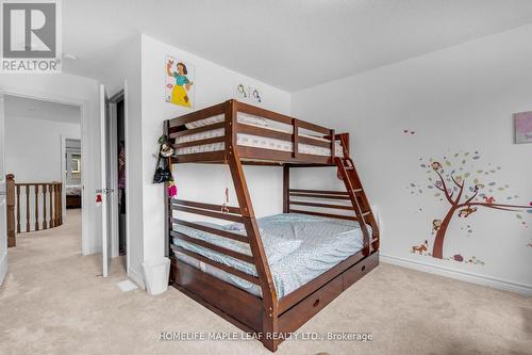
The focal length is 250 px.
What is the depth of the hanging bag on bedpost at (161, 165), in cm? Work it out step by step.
Opposite edges: (165, 143), (158, 183)
Real size ≈ 40.6 cm
Size in pixels = √((165 - 158)² + (183 - 143)²) = 41 px
Depth = focal length · real size / size in pixels = 250 · 40.6 / 41 = 247.6 cm
